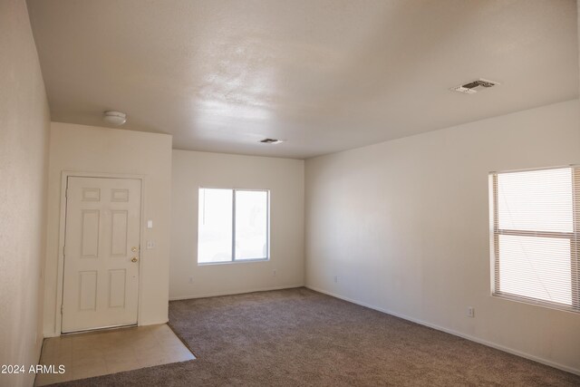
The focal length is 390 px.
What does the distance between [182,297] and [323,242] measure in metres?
2.78

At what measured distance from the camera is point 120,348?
14.5ft

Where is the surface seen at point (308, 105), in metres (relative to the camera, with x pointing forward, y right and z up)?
(4.14, 0.20, 0.92)

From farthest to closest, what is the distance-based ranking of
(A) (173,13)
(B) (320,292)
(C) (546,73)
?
(B) (320,292) > (C) (546,73) > (A) (173,13)

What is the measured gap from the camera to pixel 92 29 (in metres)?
2.46

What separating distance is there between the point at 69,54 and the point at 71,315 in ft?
11.4

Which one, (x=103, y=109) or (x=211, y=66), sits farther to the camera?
(x=103, y=109)

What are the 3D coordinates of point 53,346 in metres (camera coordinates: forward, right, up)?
(4.44, -2.67, -1.72)

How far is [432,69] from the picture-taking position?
10.1 feet

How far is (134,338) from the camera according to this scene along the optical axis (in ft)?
15.6

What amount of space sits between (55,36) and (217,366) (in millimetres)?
3157

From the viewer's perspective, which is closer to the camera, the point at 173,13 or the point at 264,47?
the point at 173,13

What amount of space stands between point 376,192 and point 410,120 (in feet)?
5.85

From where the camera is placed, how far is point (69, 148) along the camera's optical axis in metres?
4.99

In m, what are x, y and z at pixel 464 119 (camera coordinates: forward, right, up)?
(4.66, 2.06, 0.88)

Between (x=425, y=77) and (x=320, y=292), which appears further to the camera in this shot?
(x=320, y=292)

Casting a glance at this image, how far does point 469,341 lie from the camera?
4.68 metres

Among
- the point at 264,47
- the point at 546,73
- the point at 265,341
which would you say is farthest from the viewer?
the point at 265,341

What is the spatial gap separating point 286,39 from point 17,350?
2.51 meters

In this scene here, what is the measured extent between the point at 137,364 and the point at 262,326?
177 centimetres

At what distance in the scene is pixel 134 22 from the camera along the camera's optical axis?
7.75 feet

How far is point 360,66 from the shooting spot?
302cm

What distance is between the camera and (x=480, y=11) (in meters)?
2.21
